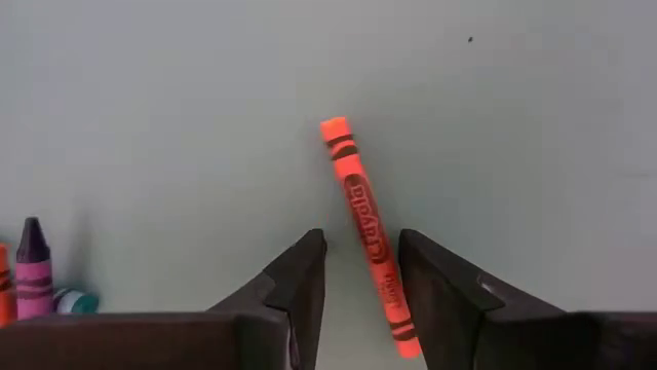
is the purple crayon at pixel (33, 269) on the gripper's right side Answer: No.
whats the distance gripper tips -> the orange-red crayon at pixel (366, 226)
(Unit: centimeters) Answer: About 0.9 centimeters straight-line.
